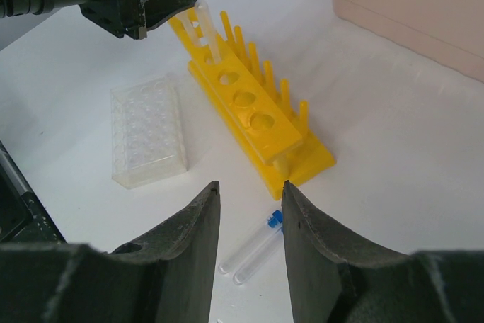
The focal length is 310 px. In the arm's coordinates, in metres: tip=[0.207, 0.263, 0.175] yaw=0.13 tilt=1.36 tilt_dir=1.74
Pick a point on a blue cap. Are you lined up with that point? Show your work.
Blue cap: at (273, 222)
Where the gripper would land if lowered vertically: (282, 247)
Offset right in the picture ≈ -0.008 m
Offset up in the picture ≈ 0.024 m
Picture right, in the arm's axes = (cos(yaw), sin(yaw)) = (cos(0.13), sin(0.13)) = (0.992, 0.130)
Picture up, in the arm's axes = (-sin(yaw), cos(yaw)) = (-0.130, 0.992)
Move = offset right × picture right + offset up × picture up = -0.008 × (0.992, 0.130) + 0.024 × (-0.130, 0.992) = (-0.011, 0.023) m
Target = tip + move = (0.207, 0.263) + (-0.011, 0.023) = (0.196, 0.286) m
Length of the move = √((-0.011)² + 0.023²) = 0.025 m
Lined up (within 0.02 m)? 0.025 ≥ 0.02, so no
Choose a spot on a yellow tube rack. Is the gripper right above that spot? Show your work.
Yellow tube rack: at (257, 112)
Where the gripper would land if lowered vertically: (282, 247)
Offset right in the picture ≈ -0.011 m
Offset up in the picture ≈ 0.103 m
Picture right, in the arm's axes = (cos(yaw), sin(yaw)) = (cos(0.13), sin(0.13)) = (0.992, 0.130)
Picture up, in the arm's axes = (-sin(yaw), cos(yaw)) = (-0.130, 0.992)
Move = offset right × picture right + offset up × picture up = -0.011 × (0.992, 0.130) + 0.103 × (-0.130, 0.992) = (-0.024, 0.101) m
Target = tip + move = (0.207, 0.263) + (-0.024, 0.101) = (0.183, 0.364) m
Length of the move = √((-0.024)² + 0.101²) = 0.104 m
Lined up (within 0.02 m)? 0.104 ≥ 0.02, so no
